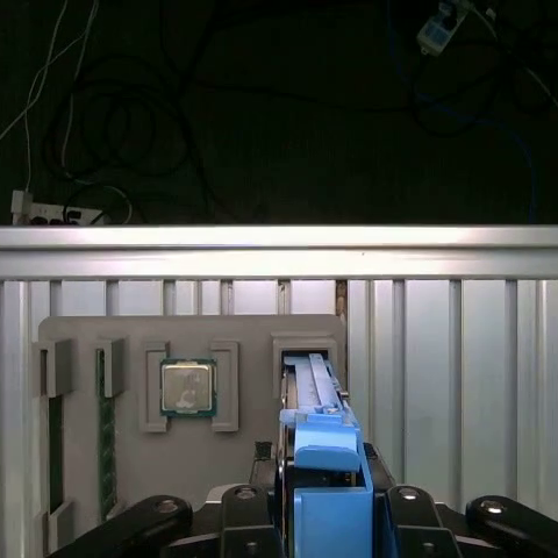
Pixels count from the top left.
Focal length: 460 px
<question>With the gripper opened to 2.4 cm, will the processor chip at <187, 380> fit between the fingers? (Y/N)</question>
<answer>N.</answer>
